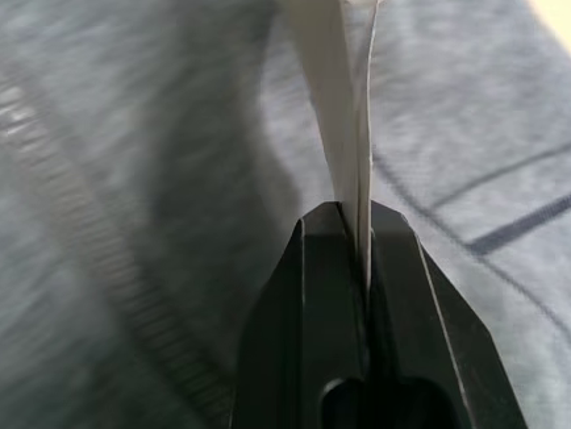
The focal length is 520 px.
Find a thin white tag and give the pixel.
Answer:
(337,108)

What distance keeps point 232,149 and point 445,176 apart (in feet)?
0.196

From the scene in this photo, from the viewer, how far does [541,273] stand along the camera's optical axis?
5.68 inches

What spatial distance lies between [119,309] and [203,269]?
1.7 centimetres

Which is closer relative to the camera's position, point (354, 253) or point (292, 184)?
point (354, 253)

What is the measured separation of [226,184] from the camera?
106 mm

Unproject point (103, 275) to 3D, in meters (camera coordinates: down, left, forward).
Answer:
(0.010, 0.031, 0.090)

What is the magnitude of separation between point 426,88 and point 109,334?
10.0 cm

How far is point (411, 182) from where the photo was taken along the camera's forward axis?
5.15 inches

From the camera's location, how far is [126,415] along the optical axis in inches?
3.43

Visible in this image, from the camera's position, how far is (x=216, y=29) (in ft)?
0.369

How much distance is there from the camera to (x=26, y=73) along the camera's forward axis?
92mm

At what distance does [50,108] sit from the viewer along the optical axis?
9.2cm

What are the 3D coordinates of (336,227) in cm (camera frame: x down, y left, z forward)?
(0.2, -0.8, 7.8)

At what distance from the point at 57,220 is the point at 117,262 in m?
0.012

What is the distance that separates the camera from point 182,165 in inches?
3.97

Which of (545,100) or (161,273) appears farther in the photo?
(545,100)

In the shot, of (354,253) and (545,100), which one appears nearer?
(354,253)
